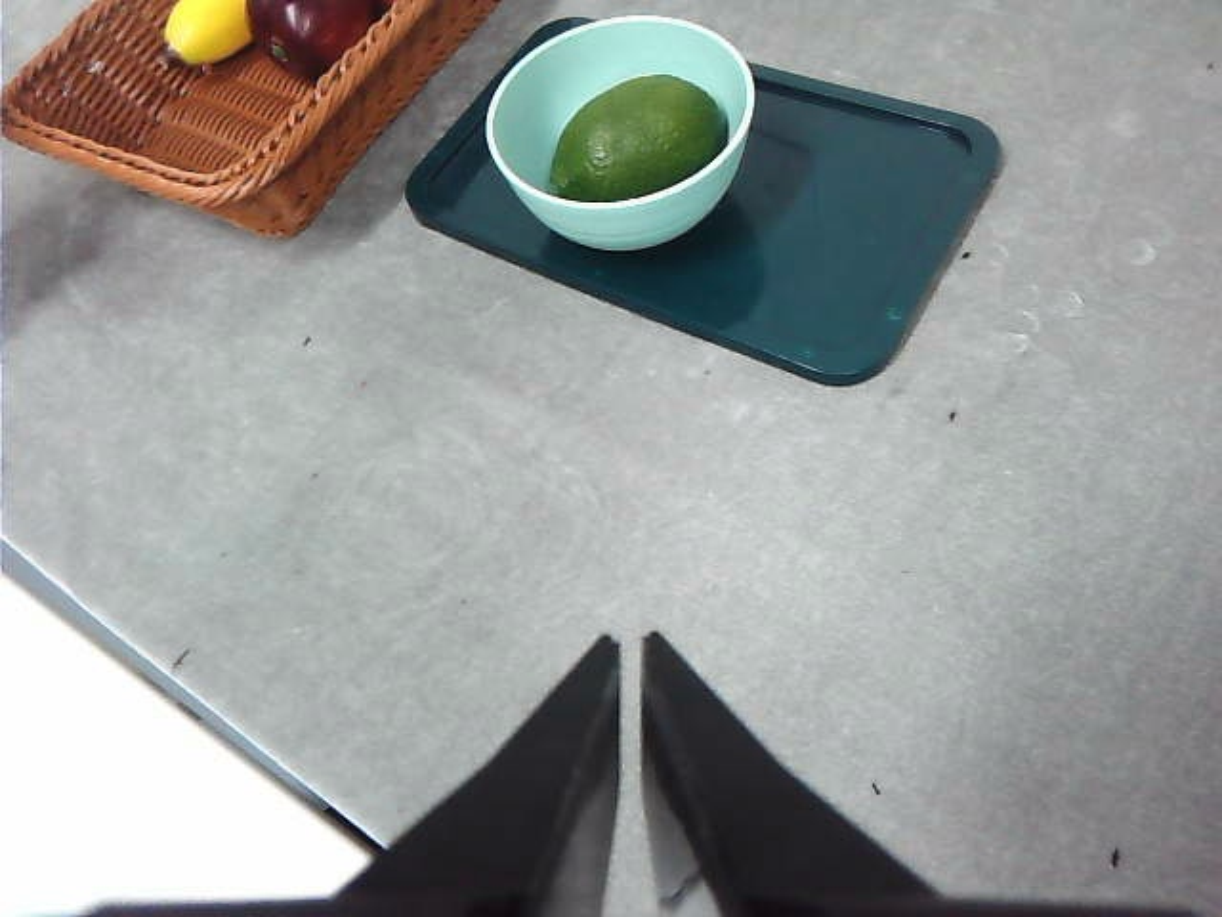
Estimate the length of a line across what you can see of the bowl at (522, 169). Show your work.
Actual size ~ 11.9 cm
Opposite edges: (497, 88), (738, 168)
Size in the image = sqrt((738 - 497)**2 + (168 - 88)**2) = 254 px
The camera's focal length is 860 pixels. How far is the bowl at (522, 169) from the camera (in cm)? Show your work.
Distance = focal length * actual size / size in the image = 860 * 11.9 / 254 = 40.3 cm
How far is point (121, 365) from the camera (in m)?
0.432
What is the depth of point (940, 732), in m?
0.298
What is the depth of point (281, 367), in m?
0.417
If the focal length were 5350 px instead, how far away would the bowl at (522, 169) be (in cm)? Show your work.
Distance = focal length * actual size / size in the image = 5350 * 11.9 / 254 = 250.6 cm
